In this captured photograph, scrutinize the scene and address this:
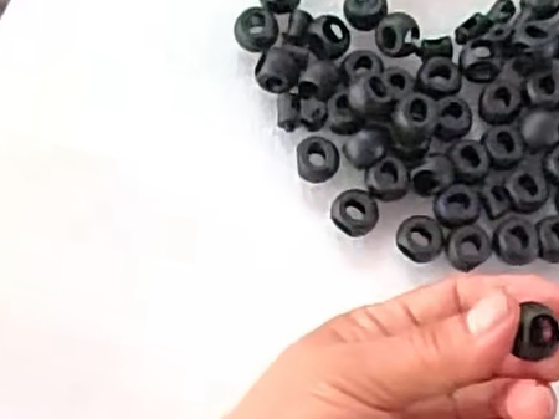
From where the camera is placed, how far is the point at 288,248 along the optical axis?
331 millimetres

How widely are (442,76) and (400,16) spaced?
2.9 cm

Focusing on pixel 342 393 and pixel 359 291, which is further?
pixel 359 291

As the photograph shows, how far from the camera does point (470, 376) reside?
0.816ft

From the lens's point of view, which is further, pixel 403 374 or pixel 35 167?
pixel 35 167

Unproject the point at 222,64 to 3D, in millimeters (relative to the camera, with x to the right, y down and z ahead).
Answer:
(-23, -59, 346)

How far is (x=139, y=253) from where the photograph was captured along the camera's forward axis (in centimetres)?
32.9

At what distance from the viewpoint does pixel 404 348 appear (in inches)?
9.95

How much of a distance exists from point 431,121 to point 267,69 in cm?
6.9

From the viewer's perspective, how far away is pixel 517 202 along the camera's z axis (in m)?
0.32

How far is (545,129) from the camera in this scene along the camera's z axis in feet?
1.07

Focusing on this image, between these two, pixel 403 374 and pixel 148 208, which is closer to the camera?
pixel 403 374

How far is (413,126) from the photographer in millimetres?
329

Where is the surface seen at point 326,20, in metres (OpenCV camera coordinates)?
(0.019, -0.077, 0.346)

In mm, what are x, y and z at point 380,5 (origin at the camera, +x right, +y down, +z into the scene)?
(42, -84, 349)

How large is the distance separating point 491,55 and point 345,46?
0.192ft

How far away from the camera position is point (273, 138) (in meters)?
0.34

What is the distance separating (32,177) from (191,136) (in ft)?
0.21

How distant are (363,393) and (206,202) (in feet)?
0.38

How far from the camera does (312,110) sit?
1.101 feet

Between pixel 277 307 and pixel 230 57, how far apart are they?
0.10 meters
